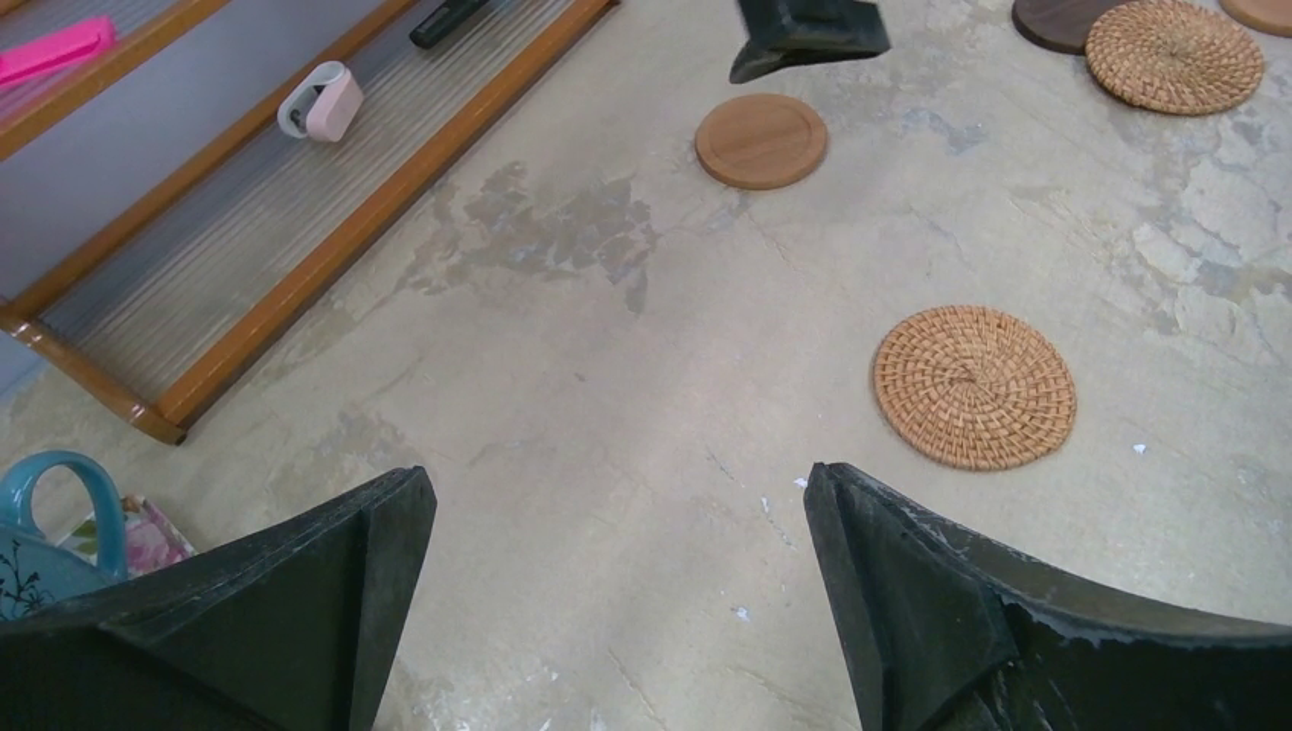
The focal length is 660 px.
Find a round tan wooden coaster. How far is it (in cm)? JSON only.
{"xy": [761, 136], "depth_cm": 45.1}
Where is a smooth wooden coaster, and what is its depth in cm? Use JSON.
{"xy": [1052, 29], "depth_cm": 47.0}
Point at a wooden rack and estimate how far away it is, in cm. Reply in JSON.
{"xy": [159, 311], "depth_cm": 44.4}
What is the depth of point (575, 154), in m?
0.474
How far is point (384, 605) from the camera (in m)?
0.124
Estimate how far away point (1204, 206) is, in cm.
38.2
